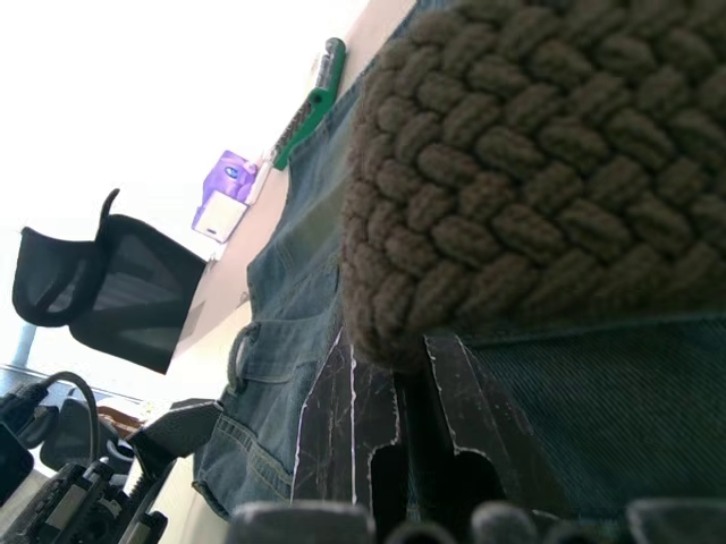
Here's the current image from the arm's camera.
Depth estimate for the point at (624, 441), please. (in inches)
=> 4.0 inches.
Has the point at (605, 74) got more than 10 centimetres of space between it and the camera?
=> Nope.
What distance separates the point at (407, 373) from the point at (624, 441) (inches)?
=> 2.6 inches.
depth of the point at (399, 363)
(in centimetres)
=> 7.0 centimetres.
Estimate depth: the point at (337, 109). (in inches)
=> 17.0 inches.
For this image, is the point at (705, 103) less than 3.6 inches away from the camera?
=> Yep.
